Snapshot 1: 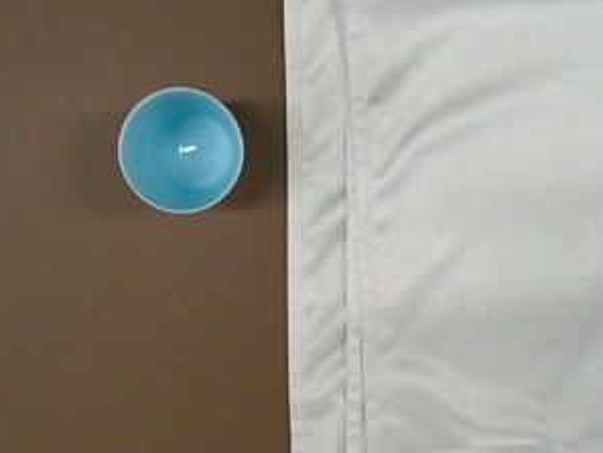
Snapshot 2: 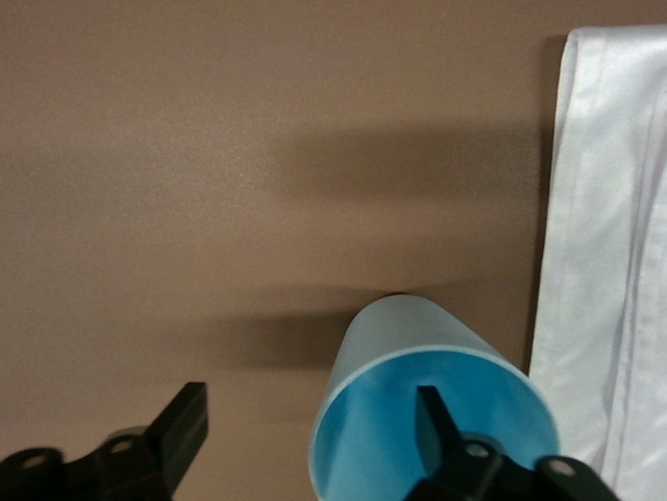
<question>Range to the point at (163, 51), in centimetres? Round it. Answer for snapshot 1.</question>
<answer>56 centimeters.</answer>
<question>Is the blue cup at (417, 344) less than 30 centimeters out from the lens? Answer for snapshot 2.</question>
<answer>Yes.</answer>
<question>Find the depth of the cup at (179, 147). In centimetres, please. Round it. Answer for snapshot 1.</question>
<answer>56 centimeters.</answer>
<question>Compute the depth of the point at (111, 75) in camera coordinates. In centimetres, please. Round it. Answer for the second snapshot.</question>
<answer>18 centimeters.</answer>
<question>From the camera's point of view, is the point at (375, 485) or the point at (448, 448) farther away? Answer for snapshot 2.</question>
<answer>The point at (375, 485).</answer>
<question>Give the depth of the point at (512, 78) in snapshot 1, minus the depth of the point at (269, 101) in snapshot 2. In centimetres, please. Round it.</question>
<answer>38 centimeters.</answer>
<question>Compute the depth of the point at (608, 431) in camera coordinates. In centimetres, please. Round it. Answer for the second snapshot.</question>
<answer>21 centimeters.</answer>
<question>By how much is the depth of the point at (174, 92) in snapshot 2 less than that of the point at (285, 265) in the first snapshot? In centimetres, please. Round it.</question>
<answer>39 centimeters.</answer>
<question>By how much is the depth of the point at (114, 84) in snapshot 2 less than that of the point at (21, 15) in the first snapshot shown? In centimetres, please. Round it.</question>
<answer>37 centimeters.</answer>
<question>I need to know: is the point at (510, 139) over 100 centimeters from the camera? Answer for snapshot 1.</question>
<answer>No.</answer>
